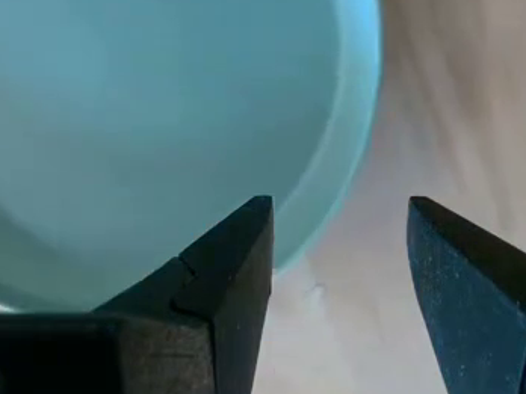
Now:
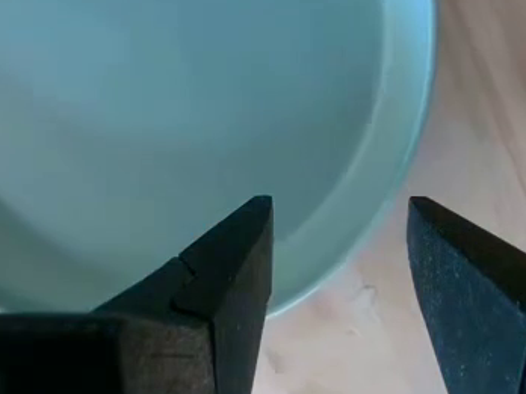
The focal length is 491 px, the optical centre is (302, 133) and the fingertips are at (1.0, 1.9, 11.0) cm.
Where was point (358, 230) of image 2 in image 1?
[309, 229]
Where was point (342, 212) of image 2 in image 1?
[296, 212]
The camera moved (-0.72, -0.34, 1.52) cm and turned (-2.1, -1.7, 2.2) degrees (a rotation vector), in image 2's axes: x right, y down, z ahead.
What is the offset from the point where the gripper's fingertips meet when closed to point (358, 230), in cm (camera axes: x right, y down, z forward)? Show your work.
Same point in image 1: (309, 229)
Lens distortion: small
Without the rotation = (309, 229) rotated by (2.1, 1.7, -2.2) degrees = (327, 210)
Shift in x = 327 − 358 = -31 px
Pixels from centre = 327 − 302 = 25 px
Depth = (focal length × move right − pixels from centre × move ahead) ÷ shift = (491 × (-0.72) − 25 × 1.52) ÷ (-31) = (-353.52 − 38) ÷ (-31) = -391.52 ÷ (-31) = 12.6 cm
Right of the camera = (x − centre x) × depth ÷ focal length = (358 − 302) × 12.6 ÷ 491 = 1.4 cm
Down from the camera = (y − centre y) × depth ÷ focal length = (230 − 133) × 12.6 ÷ 491 = 2.5 cm
Offset = (right, down, depth) − fingertips = (1.4, 2.5, 12.6) − (1.0, 1.9, 11.0) = (0.4, 0.6, 1.6) cm
Between the fingers? maybe
